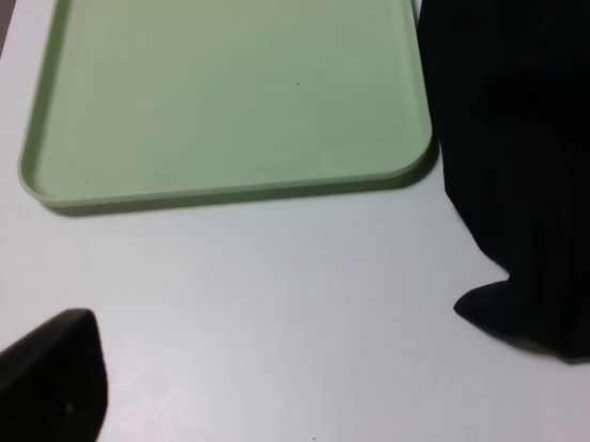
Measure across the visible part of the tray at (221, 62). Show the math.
Physical span ≈ 26.5 cm
Opposite edges: (43, 68), (420, 68)
Apparent span = 420 - 43 = 377 px
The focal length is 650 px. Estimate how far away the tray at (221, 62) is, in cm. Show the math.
Distance = focal length * physical span / apparent span = 650 * 26.5 / 377 = 45.7 cm
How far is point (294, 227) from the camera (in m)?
0.390
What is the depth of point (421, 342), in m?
0.350
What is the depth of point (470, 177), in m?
0.375
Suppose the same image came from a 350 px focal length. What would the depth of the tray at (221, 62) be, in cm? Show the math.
Distance = focal length * physical span / apparent span = 350 * 26.5 / 377 = 24.6 cm
